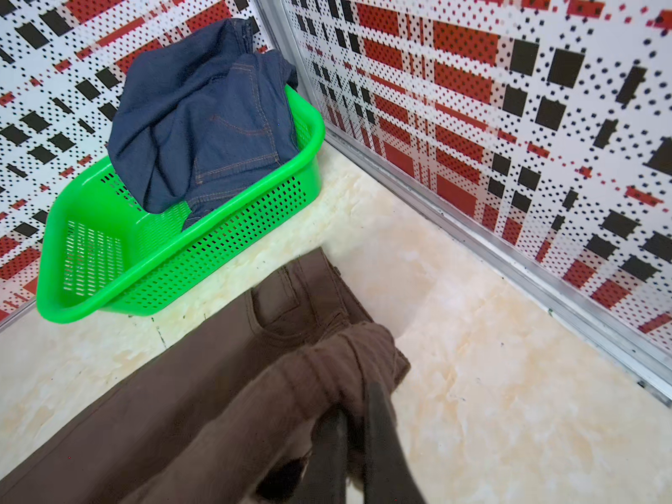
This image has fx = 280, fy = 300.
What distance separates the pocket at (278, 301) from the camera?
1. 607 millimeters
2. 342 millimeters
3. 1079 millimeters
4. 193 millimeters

2. 342 millimeters

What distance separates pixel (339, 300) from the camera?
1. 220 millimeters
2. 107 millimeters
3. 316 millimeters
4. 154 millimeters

3. 316 millimeters

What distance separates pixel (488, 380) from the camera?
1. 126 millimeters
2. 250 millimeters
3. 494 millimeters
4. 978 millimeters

2. 250 millimeters

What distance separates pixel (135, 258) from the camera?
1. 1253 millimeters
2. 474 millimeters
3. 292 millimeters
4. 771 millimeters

2. 474 millimeters

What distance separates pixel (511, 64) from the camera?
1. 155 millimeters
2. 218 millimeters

2. 218 millimeters

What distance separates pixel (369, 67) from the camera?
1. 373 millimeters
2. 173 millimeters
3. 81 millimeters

1. 373 millimeters

